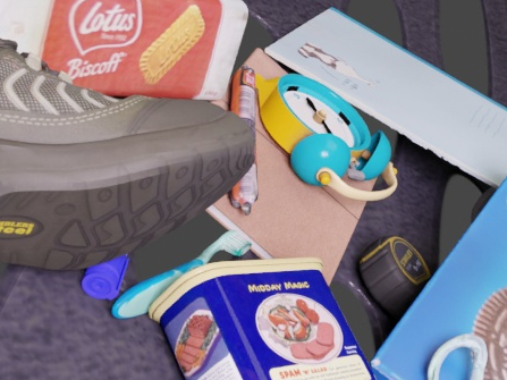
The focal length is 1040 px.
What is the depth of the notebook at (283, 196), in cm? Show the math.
Edge pixels: (268, 54), (224, 227)
Physical span ≈ 13.2 cm
Apparent span = √((268 - 224)² + (227 - 54)²) = 179 px
Distance from the camera = focal length · physical span / apparent span = 1040 · 13.2 / 179 = 76.7 cm
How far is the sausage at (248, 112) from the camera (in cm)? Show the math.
Edge pixels: (243, 66), (243, 214)
Physical span ≈ 10.4 cm
Apparent span = 214 - 66 = 148 px
Distance from the camera = focal length · physical span / apparent span = 1040 · 10.4 / 148 = 73.1 cm
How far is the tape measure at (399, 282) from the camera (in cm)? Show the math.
Edge pixels: (368, 248), (416, 297)
Physical span ≈ 4.9 cm
Apparent span = √((416 - 368)² + (297 - 248)²) = 69 px
Distance from the camera = focal length · physical span / apparent span = 1040 · 4.9 / 69 = 73.9 cm
